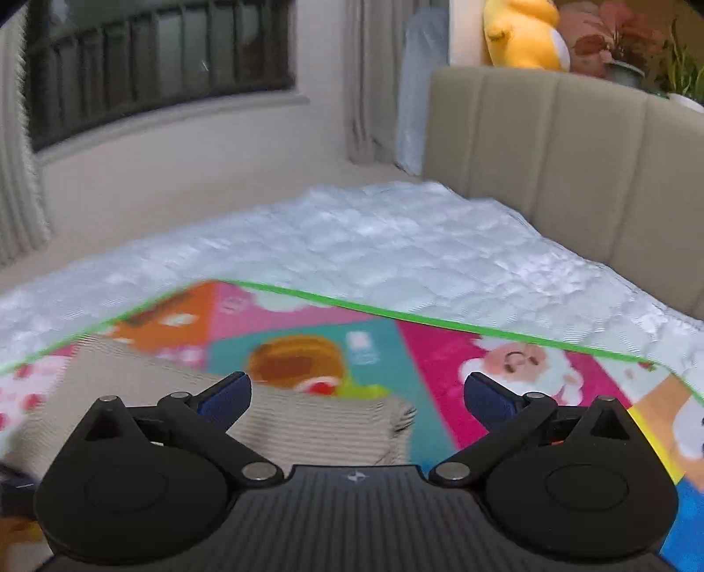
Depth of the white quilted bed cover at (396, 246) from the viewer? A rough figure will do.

49 centimetres.

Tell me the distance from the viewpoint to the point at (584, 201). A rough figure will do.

46 centimetres.

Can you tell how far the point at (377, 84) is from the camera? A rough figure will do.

131 centimetres.

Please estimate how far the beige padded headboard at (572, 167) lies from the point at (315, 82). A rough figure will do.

125 centimetres.

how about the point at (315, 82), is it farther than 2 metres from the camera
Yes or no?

No.

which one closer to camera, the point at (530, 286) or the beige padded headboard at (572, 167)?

The point at (530, 286).

